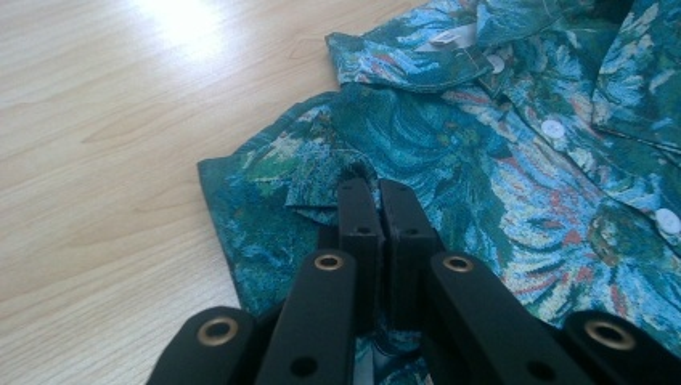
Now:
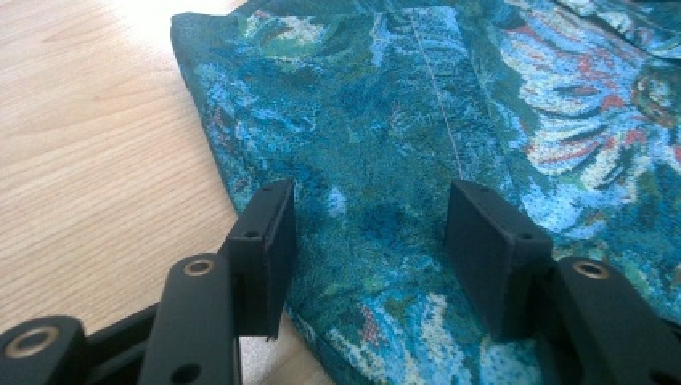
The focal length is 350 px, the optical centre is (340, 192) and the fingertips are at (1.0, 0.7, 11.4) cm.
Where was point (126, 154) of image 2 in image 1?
[168, 273]
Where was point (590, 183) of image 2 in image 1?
[545, 316]
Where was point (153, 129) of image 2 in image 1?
[190, 247]
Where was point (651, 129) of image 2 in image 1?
[597, 267]
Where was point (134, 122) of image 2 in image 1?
[172, 239]
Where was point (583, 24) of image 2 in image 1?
[557, 159]
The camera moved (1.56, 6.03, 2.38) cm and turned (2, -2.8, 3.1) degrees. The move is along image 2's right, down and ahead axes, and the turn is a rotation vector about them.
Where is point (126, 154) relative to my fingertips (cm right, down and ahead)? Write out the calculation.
Same point in image 1: (168, 273)
Lens distortion: small
With the camera's turn undone = (168, 273) rotated by (-2, 2.8, -3.1) degrees = (192, 293)
Disparity in y = 293 - 154 = 139 px
Pixels from centre = 293 - 192 = 101 px
Depth = (focal length × move down - pixels from centre × move ahead) / disparity = (350 × 6.03 - 101 × 2.38) / 139 = (2110.5 - 240.38) / 139 = 1870.12 / 139 = 13.5 cm
Right of the camera = (x - centre x) × depth / focal length = (126 - 340) × 13.5 / 350 = -8.3 cm
Down from the camera = (y - centre y) × depth / focal length = (154 - 192) × 13.5 / 350 = -1.5 cm
Offset = (right, down, depth) - fingertips = (-8.3, -1.5, 13.5) - (1.0, 0.7, 11.4) = (-9.3, -2.2, 2.1) cm
Between the fingers? no
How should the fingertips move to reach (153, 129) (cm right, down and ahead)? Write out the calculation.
Same point in image 1: (190, 247)
Lens distortion: small
With the camera's turn undone = (190, 247) rotated by (-2, 2.8, -3.1) degrees = (212, 266)
Disparity in y = 266 - 129 = 137 px
Pixels from centre = 266 - 192 = 74 px
Depth = (focal length × move down - pixels from centre × move ahead) / disparity = (350 × 6.03 - 74 × 2.38) / 137 = (2110.5 - 176.12) / 137 = 1934.38 / 137 = 14.1 cm
Right of the camera = (x - centre x) × depth / focal length = (153 - 340) × 14.1 / 350 = -7.5 cm
Down from the camera = (y - centre y) × depth / focal length = (129 - 192) × 14.1 / 350 = -2.5 cm
Offset = (right, down, depth) - fingertips = (-7.5, -2.5, 14.1) - (1.0, 0.7, 11.4) = (-8.5, -3.2, 2.7) cm
Between the fingers? no
